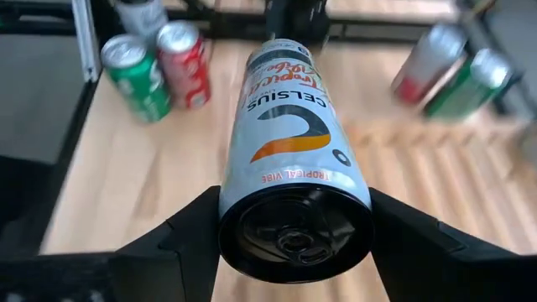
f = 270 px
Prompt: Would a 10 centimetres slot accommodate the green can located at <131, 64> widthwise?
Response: Yes

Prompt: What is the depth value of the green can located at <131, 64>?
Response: 34.5 centimetres

